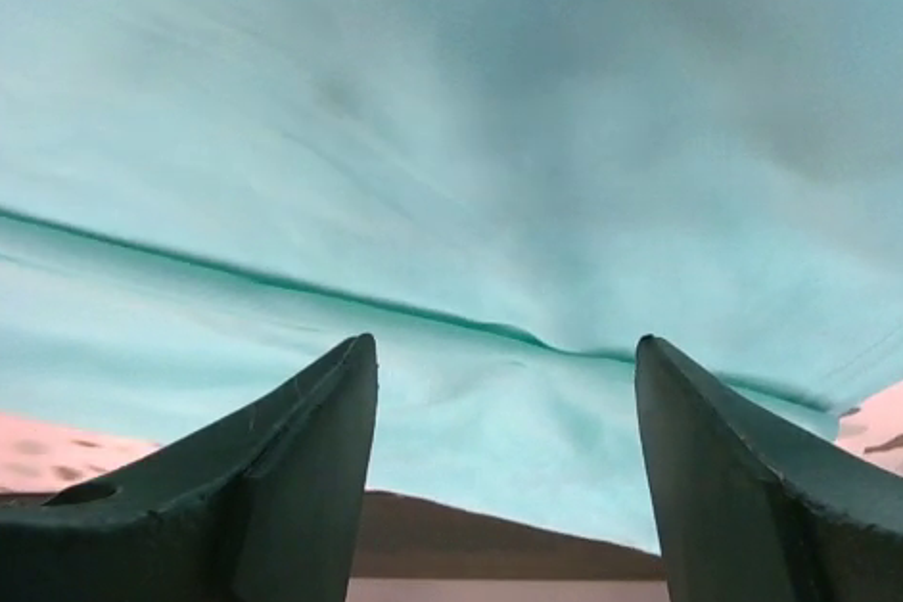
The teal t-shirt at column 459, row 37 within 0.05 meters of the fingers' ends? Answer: no
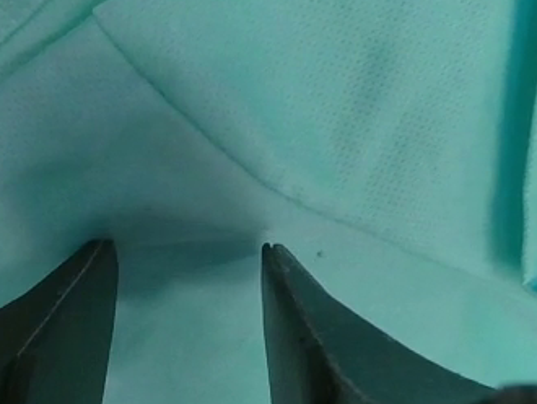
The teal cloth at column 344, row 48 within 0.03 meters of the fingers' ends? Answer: no
